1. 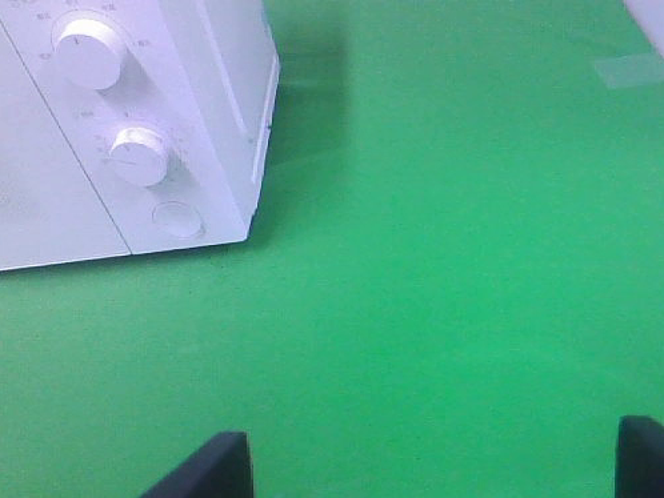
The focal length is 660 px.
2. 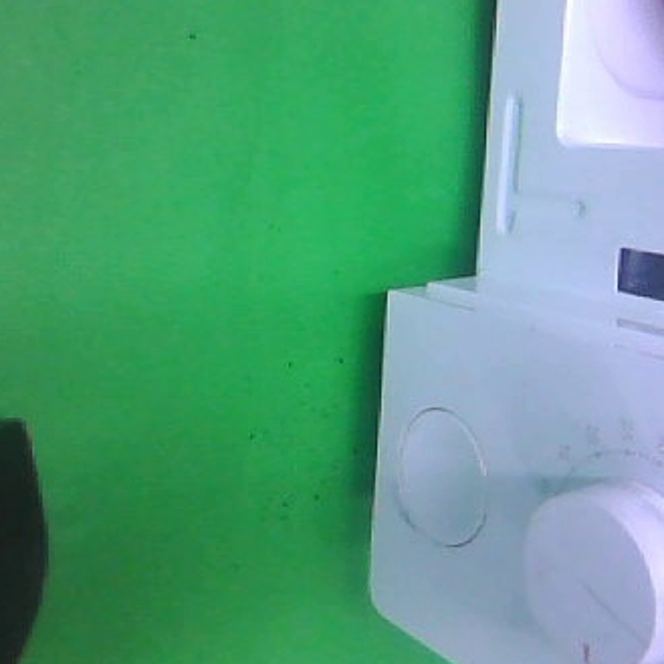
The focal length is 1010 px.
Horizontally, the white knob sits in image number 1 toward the left.
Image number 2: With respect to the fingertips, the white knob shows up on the right side of the frame.
